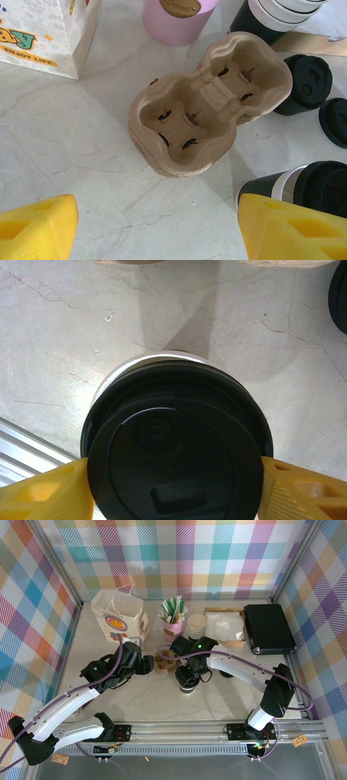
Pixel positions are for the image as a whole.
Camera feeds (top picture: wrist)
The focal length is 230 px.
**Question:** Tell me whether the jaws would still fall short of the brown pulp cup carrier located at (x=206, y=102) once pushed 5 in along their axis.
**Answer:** Yes

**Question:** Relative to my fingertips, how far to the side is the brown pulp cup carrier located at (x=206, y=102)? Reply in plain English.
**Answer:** Compared with the fingertips, the brown pulp cup carrier located at (x=206, y=102) sits off to the side by 5.8 cm right.

